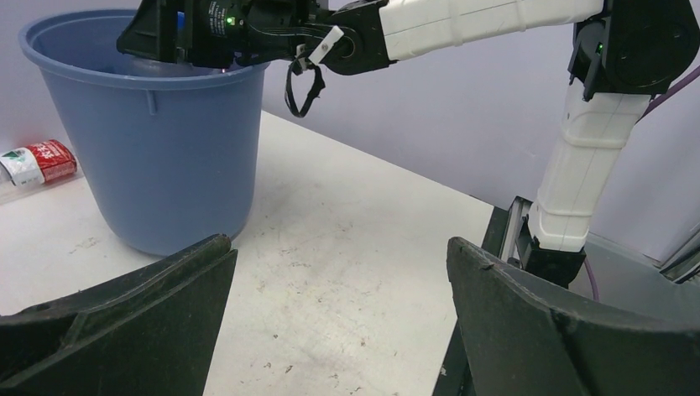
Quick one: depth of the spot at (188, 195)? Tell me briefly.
Around 42.5 cm.
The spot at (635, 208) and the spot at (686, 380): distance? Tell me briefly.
It comes to 79.8 cm.
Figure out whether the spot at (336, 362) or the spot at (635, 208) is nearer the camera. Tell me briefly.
The spot at (336, 362) is closer.
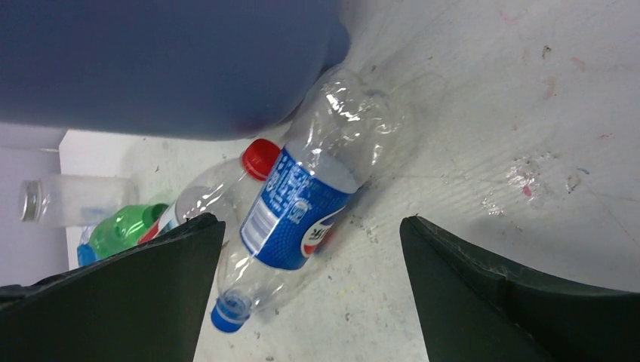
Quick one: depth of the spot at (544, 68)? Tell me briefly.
Around 17.2 cm.
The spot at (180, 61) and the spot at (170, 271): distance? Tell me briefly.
It comes to 11.6 cm.
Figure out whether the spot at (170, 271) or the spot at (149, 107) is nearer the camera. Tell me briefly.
The spot at (170, 271) is closer.
